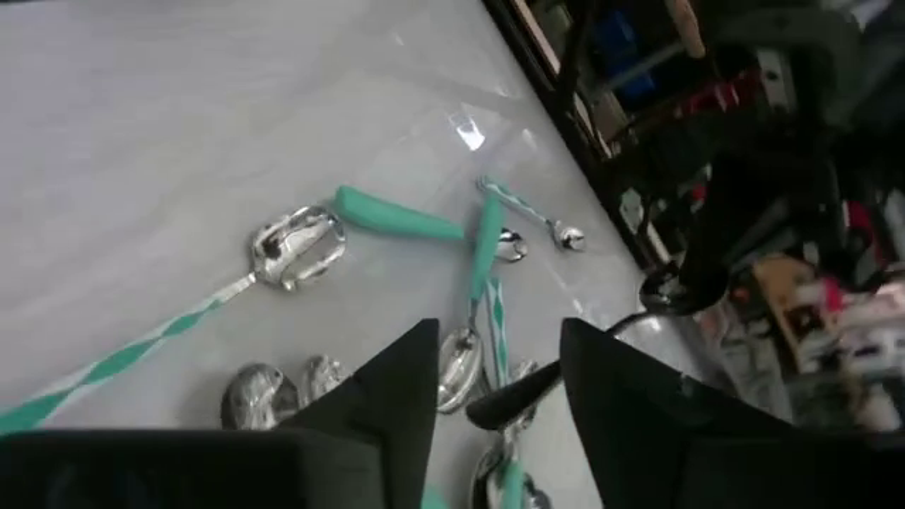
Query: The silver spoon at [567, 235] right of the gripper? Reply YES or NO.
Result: YES
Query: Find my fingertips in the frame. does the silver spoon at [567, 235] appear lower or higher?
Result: higher
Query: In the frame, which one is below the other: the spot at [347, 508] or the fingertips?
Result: the spot at [347, 508]
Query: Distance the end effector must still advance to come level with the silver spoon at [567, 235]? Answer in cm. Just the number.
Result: 37.7
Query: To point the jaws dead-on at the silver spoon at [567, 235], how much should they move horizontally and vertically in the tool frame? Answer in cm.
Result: 11.1 right, 9.7 down
